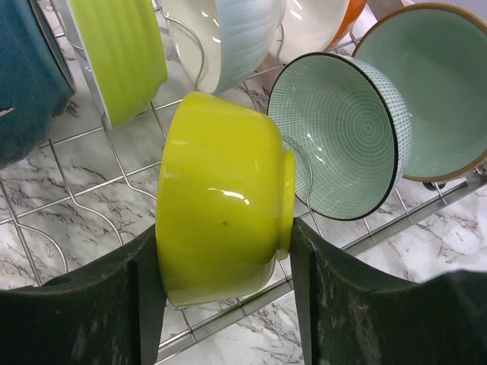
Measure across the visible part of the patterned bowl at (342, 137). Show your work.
Physical size ≈ 10.1 cm
Opposite edges: (317, 52), (372, 211)
Apparent size = √((372 − 317)² + (211 − 52)²) = 168 px
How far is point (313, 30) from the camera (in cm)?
23.5
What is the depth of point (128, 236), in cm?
25.1
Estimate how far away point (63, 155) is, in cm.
25.6
